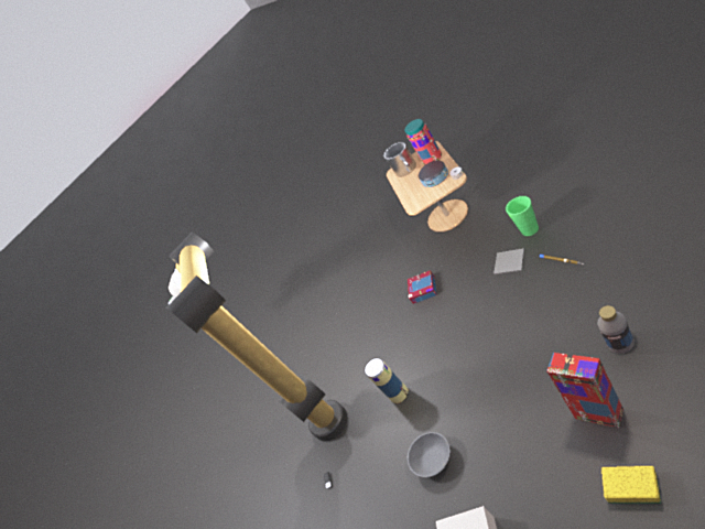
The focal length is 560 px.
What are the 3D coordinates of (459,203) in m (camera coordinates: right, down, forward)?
(0.344, -0.196, 1.788)

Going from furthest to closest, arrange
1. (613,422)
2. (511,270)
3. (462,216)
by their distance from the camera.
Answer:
(462,216)
(511,270)
(613,422)

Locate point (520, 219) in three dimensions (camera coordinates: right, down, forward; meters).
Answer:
(0.451, -0.120, 1.498)

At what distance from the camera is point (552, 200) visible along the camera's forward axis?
1588mm

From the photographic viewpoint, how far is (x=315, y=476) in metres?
1.394

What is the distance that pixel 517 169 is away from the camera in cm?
176.0

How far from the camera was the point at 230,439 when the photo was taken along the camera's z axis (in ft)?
5.404

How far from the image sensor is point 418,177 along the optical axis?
169.0 centimetres

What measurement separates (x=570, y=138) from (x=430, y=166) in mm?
466

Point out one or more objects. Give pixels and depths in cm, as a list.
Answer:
- can [433,173]: 159.8 cm
- cup [522,215]: 148.4 cm
- box [586,388]: 101.6 cm
- bottle [615,331]: 113.2 cm

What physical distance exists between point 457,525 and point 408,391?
38.7cm

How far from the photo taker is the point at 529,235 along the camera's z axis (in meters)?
1.543

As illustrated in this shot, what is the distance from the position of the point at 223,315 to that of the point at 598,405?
75.1cm

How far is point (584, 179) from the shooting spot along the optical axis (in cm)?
157.5

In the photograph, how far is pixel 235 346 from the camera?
1.185m

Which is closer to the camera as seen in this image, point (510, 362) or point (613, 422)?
point (613, 422)

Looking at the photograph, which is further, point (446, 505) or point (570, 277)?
point (570, 277)

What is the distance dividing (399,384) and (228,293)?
1.039 m
